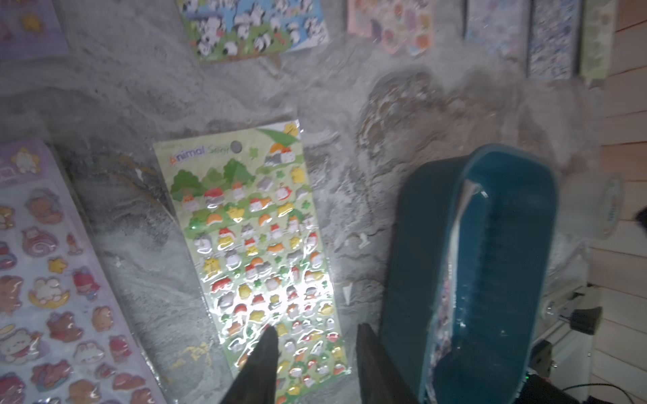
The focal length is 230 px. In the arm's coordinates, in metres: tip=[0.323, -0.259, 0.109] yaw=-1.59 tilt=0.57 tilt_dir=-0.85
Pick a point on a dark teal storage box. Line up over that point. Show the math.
Dark teal storage box: pixel (509, 217)
Going straight down, the gripper lands at: (268, 264)
Gap right in the image ≈ 0.254 m
Gap up in the image ≈ 0.023 m
Image right, in the arm's axes = (cos(yaw), sin(yaw)) = (cos(-1.59), sin(-1.59)) = (-0.019, -1.000)
Image up, in the arm's axes = (-sin(yaw), cos(yaw)) = (1.000, -0.019)
Move = gap right * image right + gap up * image up = 0.254 * (-0.019, -1.000) + 0.023 * (1.000, -0.019) = (0.018, -0.254) m
New position = tip + move = (0.323, -0.259) + (0.018, -0.254) = (0.341, -0.513) m
Distance to move = sqrt(0.018^2 + (-0.254)^2) = 0.255 m
Lined up already (within 0.02 m)? 0.255 >= 0.02, so no
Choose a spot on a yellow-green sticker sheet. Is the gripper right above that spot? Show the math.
Yellow-green sticker sheet: pixel (237, 181)
Going straight down, the gripper lands at: (268, 264)
Gap right in the image ≈ -0.021 m
Gap up in the image ≈ 0.061 m
Image right, in the arm's axes = (cos(yaw), sin(yaw)) = (cos(-1.59), sin(-1.59)) = (-0.019, -1.000)
Image up, in the arm's axes = (-sin(yaw), cos(yaw)) = (1.000, -0.019)
Move = gap right * image right + gap up * image up = -0.021 * (-0.019, -1.000) + 0.061 * (1.000, -0.019) = (0.061, 0.020) m
New position = tip + move = (0.323, -0.259) + (0.061, 0.020) = (0.384, -0.239) m
Distance to move = sqrt(0.061^2 + 0.020^2) = 0.064 m
Lined up (within 0.02 m)? 0.064 >= 0.02, so no
